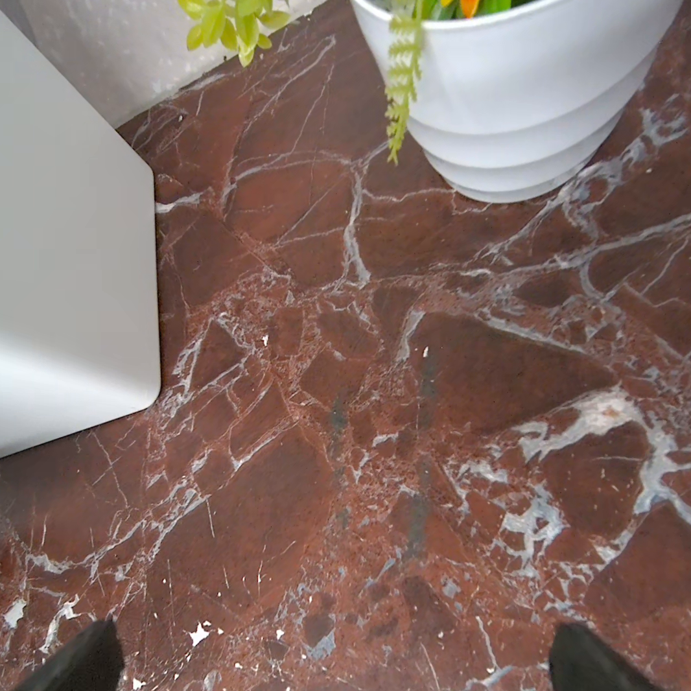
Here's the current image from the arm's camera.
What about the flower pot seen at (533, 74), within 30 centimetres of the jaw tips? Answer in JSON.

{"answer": true}

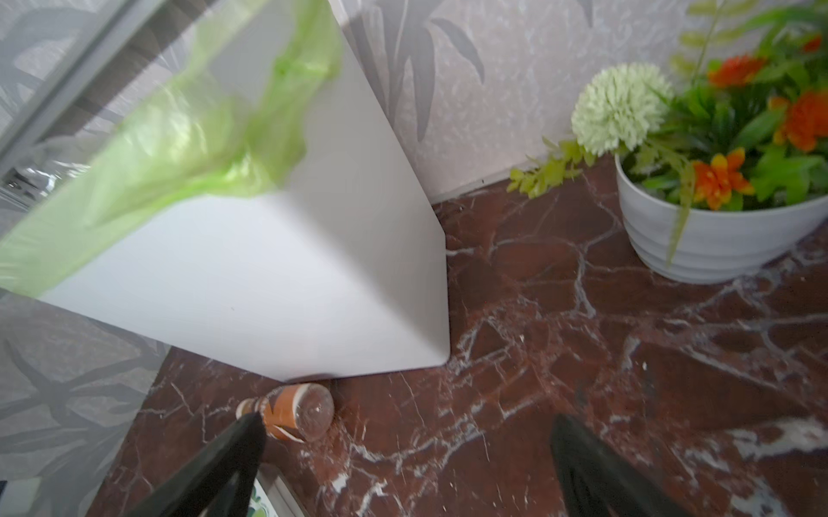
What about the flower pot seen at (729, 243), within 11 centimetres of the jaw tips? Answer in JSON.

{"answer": false}

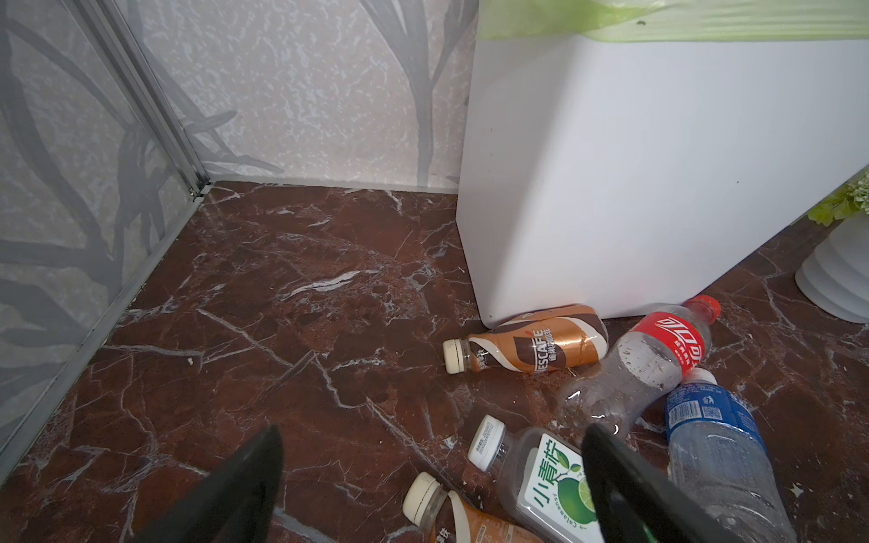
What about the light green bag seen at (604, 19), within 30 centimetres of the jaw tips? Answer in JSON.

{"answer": true}

